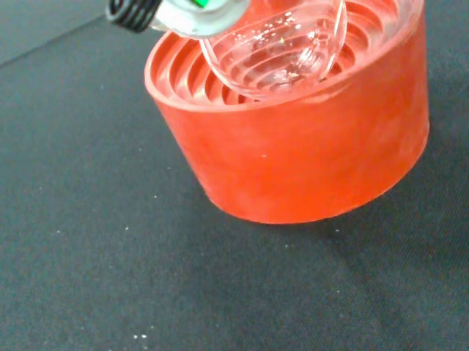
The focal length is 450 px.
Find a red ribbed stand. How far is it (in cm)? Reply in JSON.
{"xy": [308, 156], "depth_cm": 13.2}
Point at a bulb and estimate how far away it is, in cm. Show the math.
Position in the image: (282, 47)
Edges: (202, 49), (340, 49)
Size in the image = 340 - 202 = 138 px
Real size ≈ 4.6 cm
Depth = focal length × real size / size in the image = 450 × 4.6 / 138 = 15.0 cm
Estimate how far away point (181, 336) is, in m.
0.14
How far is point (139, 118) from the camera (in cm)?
23.5
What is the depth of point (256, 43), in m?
0.15
